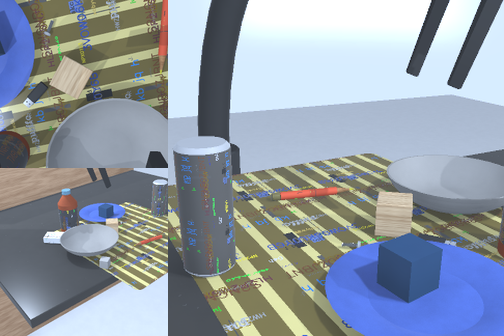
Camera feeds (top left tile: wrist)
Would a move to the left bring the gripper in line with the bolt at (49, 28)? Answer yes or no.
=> yes
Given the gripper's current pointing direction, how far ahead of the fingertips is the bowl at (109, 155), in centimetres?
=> approx. 14 cm
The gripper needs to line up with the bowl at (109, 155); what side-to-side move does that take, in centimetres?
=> 6 cm right
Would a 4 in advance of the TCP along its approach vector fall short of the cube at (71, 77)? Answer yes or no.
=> yes
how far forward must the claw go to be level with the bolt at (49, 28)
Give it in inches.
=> approx. 8 in
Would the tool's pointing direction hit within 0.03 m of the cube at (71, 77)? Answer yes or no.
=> yes
